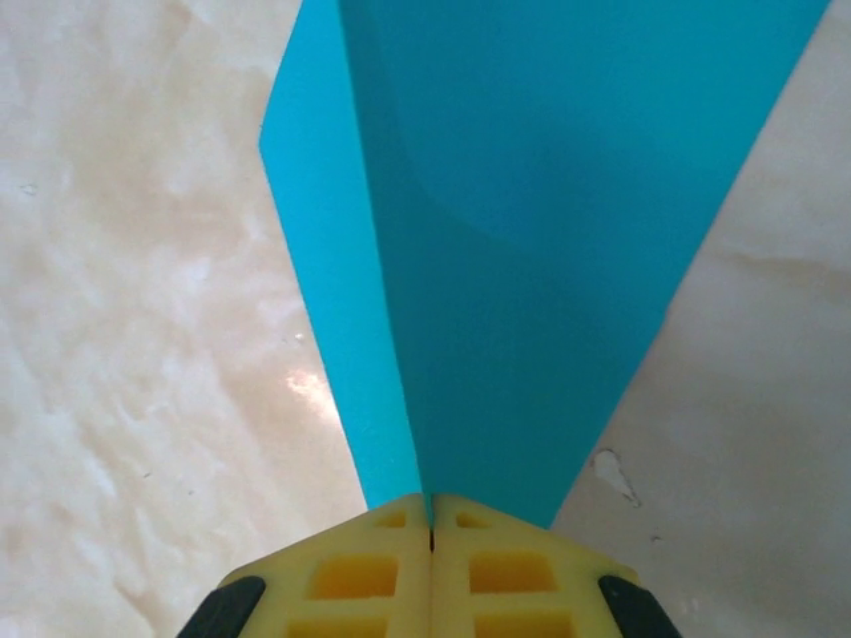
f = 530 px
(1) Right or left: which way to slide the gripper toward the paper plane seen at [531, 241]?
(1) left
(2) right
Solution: (2) right
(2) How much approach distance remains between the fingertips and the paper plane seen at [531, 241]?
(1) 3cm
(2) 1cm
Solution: (1) 3cm
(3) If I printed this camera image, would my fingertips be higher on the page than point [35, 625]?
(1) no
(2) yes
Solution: (2) yes
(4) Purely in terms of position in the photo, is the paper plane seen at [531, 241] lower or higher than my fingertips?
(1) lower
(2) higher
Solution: (2) higher
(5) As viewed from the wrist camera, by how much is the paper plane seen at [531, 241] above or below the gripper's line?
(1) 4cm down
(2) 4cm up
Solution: (2) 4cm up
